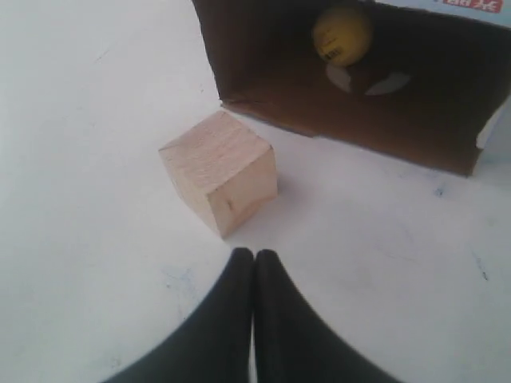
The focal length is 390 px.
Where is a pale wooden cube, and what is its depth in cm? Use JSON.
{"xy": [219, 170], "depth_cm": 27.3}
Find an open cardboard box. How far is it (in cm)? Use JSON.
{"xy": [415, 120], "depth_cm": 35.8}
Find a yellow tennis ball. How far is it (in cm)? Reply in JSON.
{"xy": [342, 35], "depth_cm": 39.9}
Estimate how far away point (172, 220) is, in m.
0.327
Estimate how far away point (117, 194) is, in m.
0.352
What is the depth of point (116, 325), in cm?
27.8
